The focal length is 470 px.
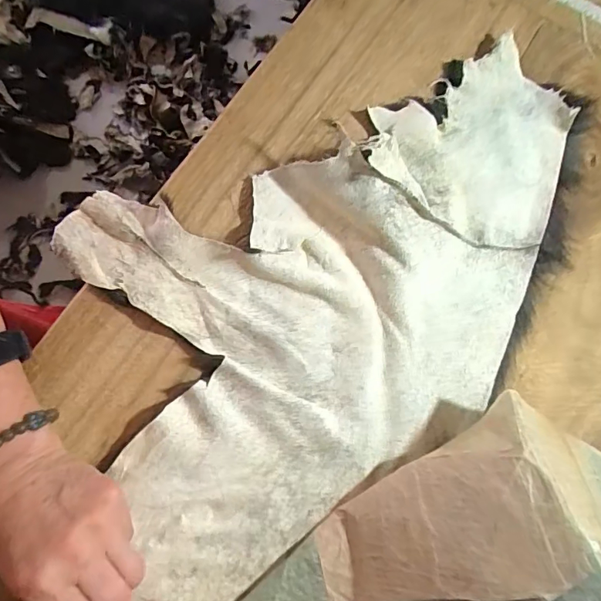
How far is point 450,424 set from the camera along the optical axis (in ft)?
1.28

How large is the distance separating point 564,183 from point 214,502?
39.7cm

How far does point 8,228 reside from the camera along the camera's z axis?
1.28m

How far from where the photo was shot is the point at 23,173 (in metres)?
1.27

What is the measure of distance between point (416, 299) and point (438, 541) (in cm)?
16.9

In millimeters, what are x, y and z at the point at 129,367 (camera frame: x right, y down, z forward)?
(-136, 53, 359)

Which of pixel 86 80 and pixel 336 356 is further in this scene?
pixel 86 80

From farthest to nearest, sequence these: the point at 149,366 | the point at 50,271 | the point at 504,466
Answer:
the point at 50,271 > the point at 149,366 > the point at 504,466

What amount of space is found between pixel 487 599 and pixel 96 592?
0.744 feet

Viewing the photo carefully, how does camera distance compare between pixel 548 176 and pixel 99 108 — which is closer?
pixel 548 176

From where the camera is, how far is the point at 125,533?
29.1cm

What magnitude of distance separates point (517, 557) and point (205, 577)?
19.9 centimetres

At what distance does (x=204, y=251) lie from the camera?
0.37 metres

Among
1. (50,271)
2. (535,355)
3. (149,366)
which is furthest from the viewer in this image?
(50,271)

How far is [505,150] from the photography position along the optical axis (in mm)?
449

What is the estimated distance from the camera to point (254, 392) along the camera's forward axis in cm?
36.4

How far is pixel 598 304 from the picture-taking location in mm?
440

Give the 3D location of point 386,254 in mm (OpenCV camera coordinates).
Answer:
(66, -38, 389)

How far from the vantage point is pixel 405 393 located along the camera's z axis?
0.39 m

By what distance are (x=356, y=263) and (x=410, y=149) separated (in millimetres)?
117

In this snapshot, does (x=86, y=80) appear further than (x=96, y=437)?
Yes

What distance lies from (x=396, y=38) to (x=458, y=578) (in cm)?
45.5

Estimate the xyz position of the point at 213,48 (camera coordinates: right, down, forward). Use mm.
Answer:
(-301, -866, 1532)
